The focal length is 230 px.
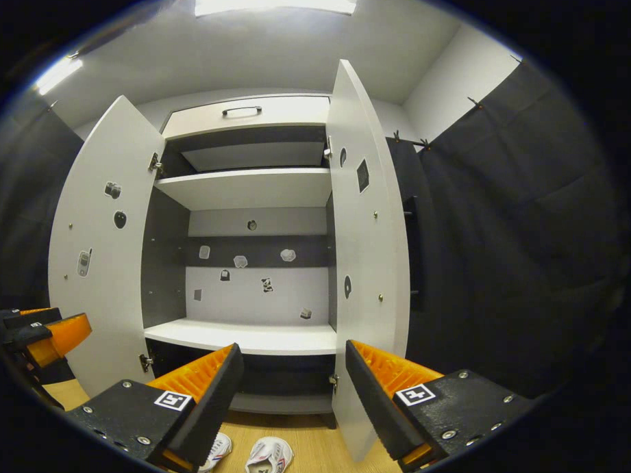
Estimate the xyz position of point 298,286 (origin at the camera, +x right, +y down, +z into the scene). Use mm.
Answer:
(-55, 189, 713)

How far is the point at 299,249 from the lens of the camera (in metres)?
0.74

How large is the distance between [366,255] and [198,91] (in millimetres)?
2687

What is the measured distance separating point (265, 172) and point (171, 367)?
2.354 feet

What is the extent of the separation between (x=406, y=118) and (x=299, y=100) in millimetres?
1891

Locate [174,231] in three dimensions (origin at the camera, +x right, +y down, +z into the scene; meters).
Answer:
(-0.448, -0.023, 0.598)

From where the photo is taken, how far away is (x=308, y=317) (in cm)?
69.1

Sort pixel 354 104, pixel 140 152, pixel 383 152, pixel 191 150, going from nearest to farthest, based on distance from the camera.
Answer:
pixel 383 152 → pixel 354 104 → pixel 140 152 → pixel 191 150

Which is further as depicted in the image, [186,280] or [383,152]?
[186,280]

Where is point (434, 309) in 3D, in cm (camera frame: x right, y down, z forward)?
(57.1, 37.9, 87.2)

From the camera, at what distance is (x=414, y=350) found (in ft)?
2.70

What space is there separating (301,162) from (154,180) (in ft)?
1.63

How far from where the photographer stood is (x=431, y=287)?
35.48 inches

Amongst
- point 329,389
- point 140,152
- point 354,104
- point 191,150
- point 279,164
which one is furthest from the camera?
point 279,164

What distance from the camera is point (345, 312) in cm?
36.3

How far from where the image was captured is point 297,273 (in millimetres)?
722

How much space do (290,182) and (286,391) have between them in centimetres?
65.1

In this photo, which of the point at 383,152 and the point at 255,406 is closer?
the point at 383,152

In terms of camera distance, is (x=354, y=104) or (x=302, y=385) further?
(x=302, y=385)

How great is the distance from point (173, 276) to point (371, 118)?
2.296 ft

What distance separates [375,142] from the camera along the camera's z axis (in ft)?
0.74

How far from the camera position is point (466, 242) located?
33.46 inches

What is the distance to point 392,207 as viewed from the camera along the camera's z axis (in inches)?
7.99
